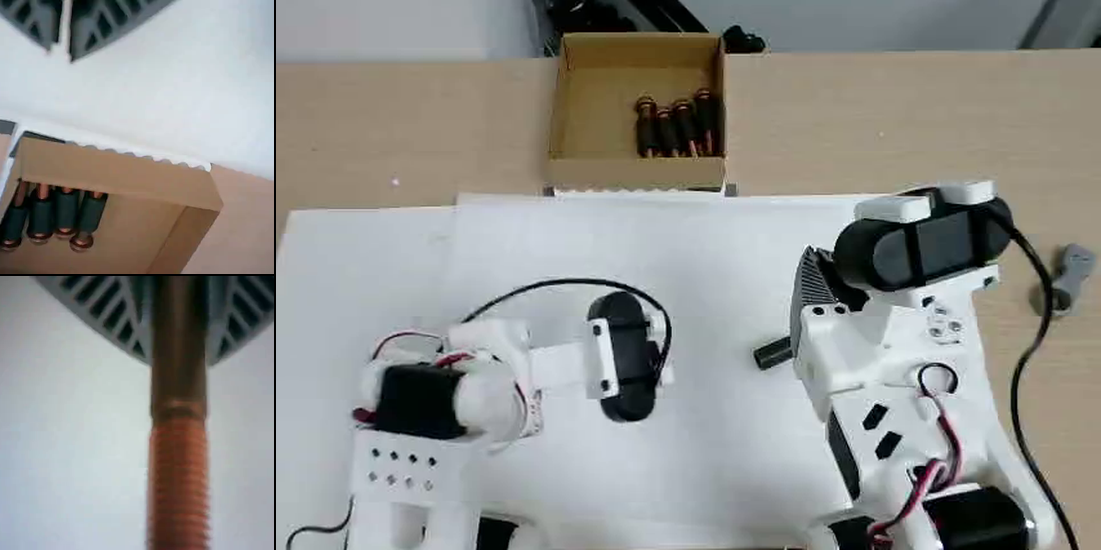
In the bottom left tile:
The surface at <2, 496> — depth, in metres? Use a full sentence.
The camera sees the surface at <2, 496> at a depth of 0.293 m.
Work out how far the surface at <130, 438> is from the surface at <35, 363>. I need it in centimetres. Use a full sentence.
Between the surface at <130, 438> and the surface at <35, 363>, the distance is 11.0 cm.
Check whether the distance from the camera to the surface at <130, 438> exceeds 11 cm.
Yes.
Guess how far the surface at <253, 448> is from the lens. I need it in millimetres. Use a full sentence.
Seen from the camera, the surface at <253, 448> lies at a depth of 216 mm.
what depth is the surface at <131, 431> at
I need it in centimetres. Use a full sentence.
The depth of the surface at <131, 431> is 23.2 cm.
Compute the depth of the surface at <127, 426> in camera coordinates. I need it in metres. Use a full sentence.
Seen from the camera, the surface at <127, 426> lies at a depth of 0.231 m.
